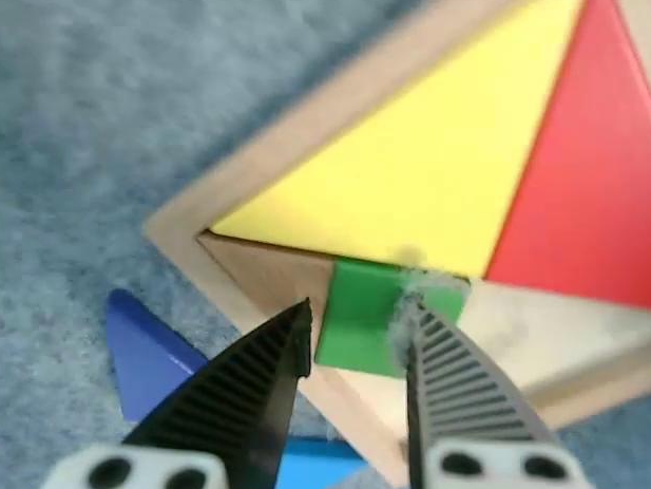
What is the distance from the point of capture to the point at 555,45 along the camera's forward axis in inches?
3.59

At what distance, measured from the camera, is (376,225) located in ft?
0.365

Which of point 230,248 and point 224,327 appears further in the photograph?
point 224,327

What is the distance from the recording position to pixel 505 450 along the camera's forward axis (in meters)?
0.073

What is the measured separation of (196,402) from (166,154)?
59 mm

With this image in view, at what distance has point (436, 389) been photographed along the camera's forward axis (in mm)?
91

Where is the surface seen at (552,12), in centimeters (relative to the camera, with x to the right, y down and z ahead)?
(4.2, -4.3, 8.9)

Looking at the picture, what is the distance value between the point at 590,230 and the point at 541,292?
2.3cm

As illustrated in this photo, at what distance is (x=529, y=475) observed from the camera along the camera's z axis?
70 millimetres

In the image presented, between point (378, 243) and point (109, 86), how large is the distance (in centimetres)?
7.1

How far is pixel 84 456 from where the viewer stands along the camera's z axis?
0.242 ft

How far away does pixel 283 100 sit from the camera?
0.354ft

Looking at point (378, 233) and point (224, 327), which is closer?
point (378, 233)

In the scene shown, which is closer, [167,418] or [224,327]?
[167,418]

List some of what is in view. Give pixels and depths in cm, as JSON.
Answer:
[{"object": "tray", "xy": [253, 162], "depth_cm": 10.6}]

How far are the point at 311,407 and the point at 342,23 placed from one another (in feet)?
0.375

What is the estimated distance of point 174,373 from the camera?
13.9 centimetres

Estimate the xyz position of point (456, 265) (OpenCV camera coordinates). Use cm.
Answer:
(3.2, 0.5, 11.5)
